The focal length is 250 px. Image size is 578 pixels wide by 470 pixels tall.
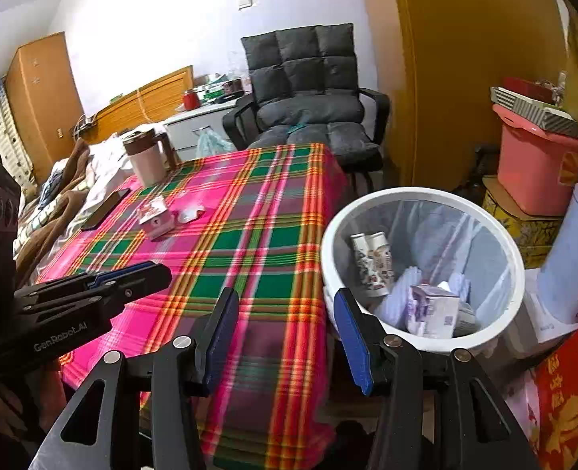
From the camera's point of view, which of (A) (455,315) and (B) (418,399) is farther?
(A) (455,315)

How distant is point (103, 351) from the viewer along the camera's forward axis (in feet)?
0.629

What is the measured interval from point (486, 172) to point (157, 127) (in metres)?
1.399

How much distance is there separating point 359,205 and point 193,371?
0.283 meters

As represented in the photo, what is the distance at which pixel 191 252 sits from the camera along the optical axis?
303mm

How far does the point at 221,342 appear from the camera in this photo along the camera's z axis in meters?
0.085

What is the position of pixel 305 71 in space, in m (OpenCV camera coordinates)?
(0.065, -0.594, 0.755)

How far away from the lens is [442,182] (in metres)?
0.568

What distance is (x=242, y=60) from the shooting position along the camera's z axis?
1043mm

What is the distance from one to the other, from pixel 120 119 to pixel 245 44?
1.337m

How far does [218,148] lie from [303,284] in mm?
916

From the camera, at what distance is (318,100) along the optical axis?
811 millimetres

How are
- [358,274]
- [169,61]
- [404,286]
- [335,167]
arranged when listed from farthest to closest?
[169,61]
[335,167]
[358,274]
[404,286]

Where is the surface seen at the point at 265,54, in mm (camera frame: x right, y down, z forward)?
(-80, -656, 718)

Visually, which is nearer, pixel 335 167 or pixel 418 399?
pixel 418 399

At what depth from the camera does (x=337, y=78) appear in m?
0.768

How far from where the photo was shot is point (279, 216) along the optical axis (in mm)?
326

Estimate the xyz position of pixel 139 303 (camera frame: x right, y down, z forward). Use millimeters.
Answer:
(-176, 82, 245)

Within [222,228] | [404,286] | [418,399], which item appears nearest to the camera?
[418,399]

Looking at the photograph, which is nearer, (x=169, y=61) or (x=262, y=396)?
(x=262, y=396)

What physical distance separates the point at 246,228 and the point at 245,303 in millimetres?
118

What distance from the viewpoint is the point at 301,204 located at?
34.0 centimetres

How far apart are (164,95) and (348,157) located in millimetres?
1325
